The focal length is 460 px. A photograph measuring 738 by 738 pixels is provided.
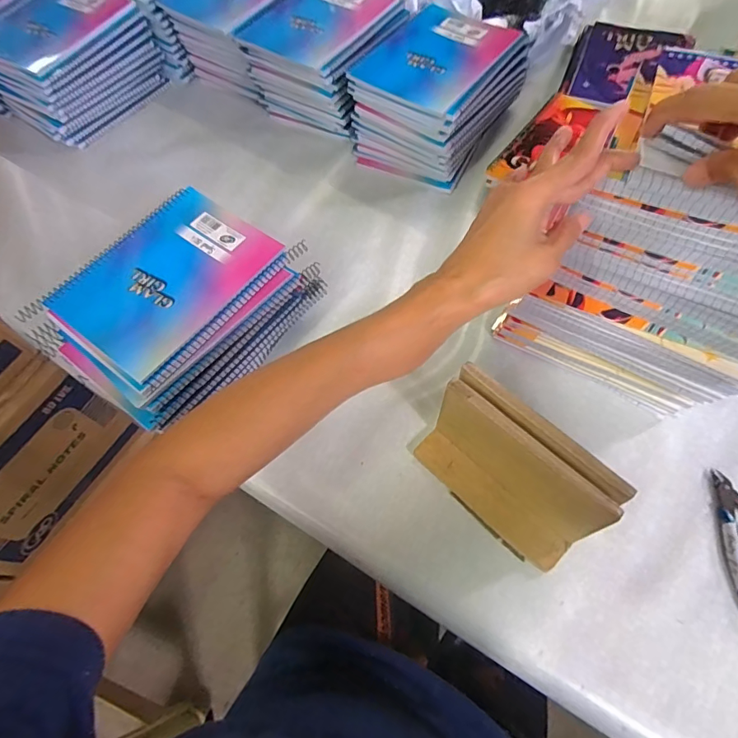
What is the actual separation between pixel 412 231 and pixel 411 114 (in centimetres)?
14.2

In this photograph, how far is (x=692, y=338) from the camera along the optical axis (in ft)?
1.26

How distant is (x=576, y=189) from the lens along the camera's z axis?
0.30 m

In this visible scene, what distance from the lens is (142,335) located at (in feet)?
1.42

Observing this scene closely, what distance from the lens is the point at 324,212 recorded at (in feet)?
2.04

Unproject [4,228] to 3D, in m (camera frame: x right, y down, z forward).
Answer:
(-0.521, -0.200, 0.654)

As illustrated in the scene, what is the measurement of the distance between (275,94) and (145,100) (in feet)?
0.80

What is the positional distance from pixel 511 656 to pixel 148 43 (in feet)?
3.13

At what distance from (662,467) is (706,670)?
16.7cm

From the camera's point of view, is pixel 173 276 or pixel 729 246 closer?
pixel 729 246

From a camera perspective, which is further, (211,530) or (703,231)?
(211,530)

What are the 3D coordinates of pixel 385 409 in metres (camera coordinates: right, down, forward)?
(0.018, 0.043, 0.494)

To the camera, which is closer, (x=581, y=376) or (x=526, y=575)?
(x=526, y=575)

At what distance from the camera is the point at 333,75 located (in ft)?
2.04

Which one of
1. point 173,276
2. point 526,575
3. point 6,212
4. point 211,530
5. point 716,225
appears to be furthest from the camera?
point 211,530

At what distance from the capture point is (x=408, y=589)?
1.376 feet

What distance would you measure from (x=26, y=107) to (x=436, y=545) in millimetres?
910

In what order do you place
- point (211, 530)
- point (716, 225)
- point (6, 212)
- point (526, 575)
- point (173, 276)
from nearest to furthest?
1. point (716, 225)
2. point (526, 575)
3. point (173, 276)
4. point (6, 212)
5. point (211, 530)

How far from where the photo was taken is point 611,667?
38.3cm

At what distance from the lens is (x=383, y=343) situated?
0.30m

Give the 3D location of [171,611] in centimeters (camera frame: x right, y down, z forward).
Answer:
(-51.0, 62.7, 120.1)

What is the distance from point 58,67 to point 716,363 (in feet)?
2.81

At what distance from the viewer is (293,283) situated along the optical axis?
489 millimetres
